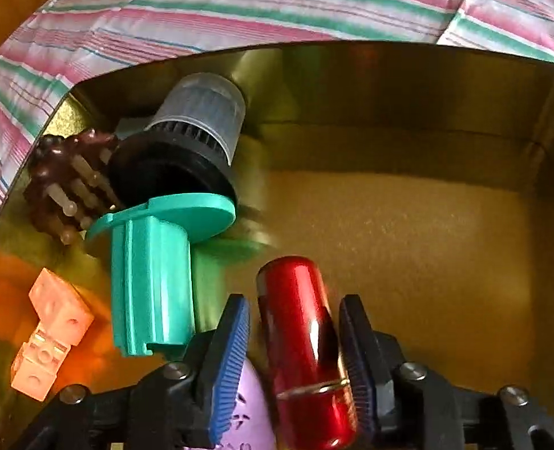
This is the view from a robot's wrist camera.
Q1. How far is the red metallic cylinder from where the picture was taken?
A1. 4.2 in

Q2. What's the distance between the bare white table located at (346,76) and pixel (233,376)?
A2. I can't find the bare white table in this picture.

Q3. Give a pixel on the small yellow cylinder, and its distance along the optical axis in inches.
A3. There isn't a small yellow cylinder in this view.

Q4. Let me know the depth of pixel (176,329).
A4. 4.8 in

Q5. Could you tell me how far apart pixel (425,341) and pixel (425,283) really are?
A5. 0.9 in

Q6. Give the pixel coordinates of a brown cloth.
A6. The camera can't see the brown cloth from here.

